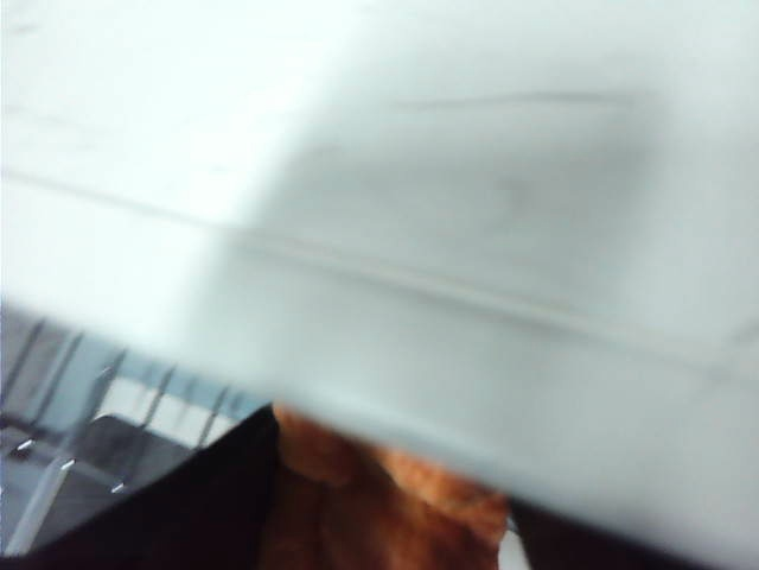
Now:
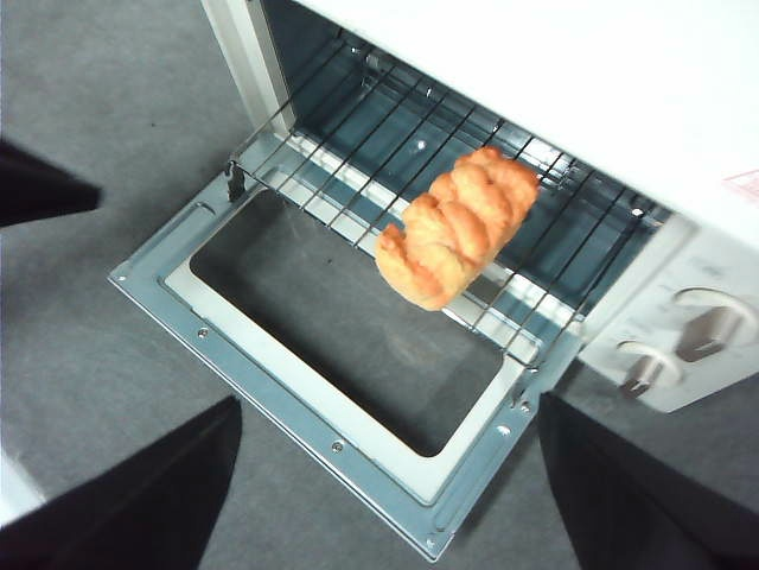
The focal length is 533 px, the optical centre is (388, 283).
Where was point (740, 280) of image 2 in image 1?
out of view
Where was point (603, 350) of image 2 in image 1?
out of view
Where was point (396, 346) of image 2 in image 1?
out of view
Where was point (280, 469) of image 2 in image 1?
out of view
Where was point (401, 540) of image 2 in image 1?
out of view
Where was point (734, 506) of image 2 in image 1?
on the gripper
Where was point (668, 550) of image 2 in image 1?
on the gripper
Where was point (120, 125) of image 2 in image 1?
out of view
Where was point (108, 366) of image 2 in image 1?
out of view
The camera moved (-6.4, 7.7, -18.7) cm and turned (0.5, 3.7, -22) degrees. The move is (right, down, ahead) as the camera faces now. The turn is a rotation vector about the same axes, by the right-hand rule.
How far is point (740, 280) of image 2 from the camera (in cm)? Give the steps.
Same point in image 1: out of view, so can't triangulate
Depth ≈ 21.2 cm
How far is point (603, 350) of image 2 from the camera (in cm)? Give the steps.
Same point in image 1: out of view, so can't triangulate
Depth ≈ 33.2 cm
